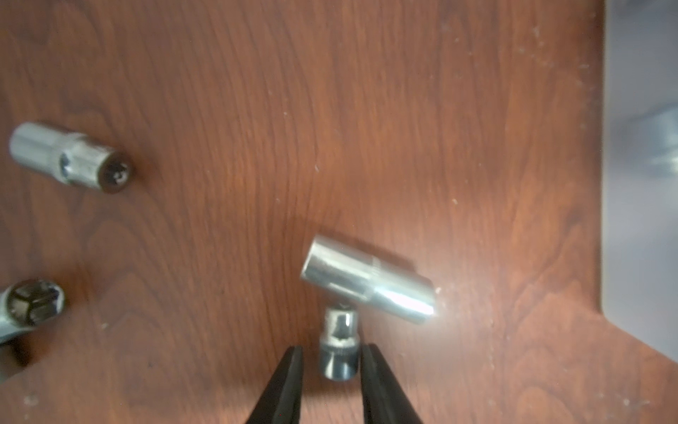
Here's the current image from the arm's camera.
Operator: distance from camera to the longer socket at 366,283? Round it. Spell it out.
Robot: Nine centimetres
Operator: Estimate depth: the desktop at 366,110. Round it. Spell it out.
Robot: Nine centimetres
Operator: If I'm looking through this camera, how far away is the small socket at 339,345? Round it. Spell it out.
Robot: Nine centimetres
